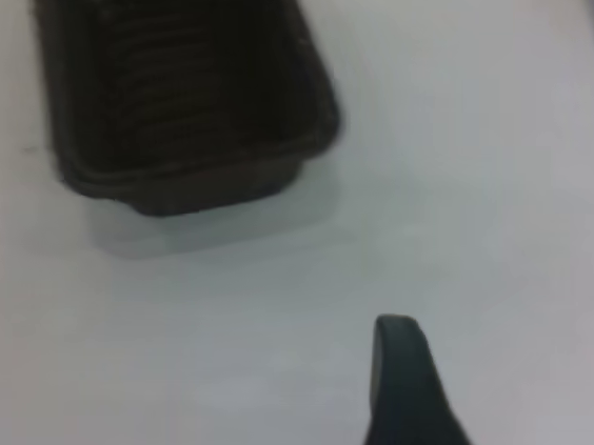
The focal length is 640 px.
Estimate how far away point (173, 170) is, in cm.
39.9
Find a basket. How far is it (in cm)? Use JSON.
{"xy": [193, 102], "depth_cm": 53.9}
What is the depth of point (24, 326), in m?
0.459
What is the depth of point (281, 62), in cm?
47.7
